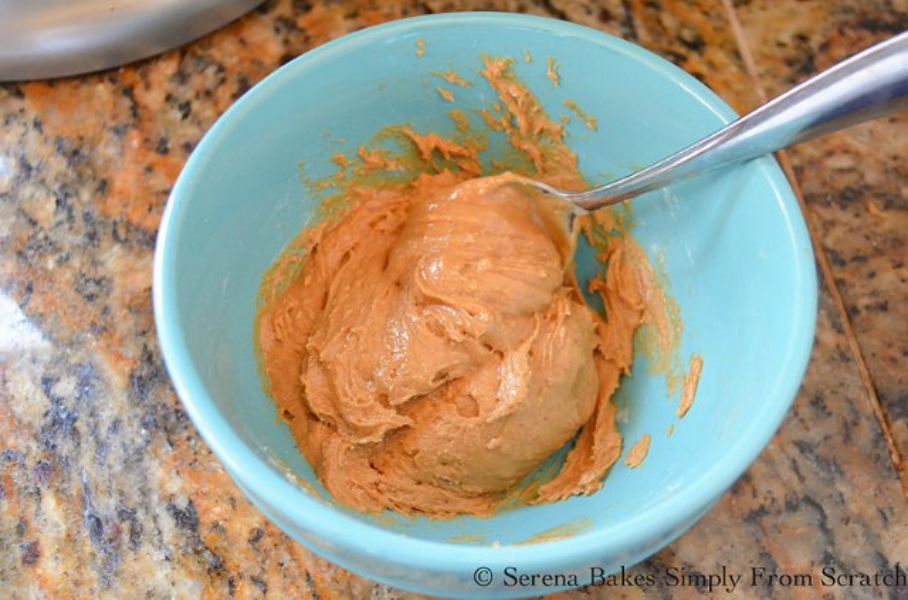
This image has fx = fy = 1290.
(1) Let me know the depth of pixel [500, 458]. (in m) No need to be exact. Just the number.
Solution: 0.35
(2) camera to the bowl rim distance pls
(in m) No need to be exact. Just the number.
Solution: 0.28
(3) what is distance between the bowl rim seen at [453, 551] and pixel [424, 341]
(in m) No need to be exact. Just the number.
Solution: 0.08
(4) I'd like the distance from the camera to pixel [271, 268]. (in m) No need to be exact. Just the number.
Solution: 0.36
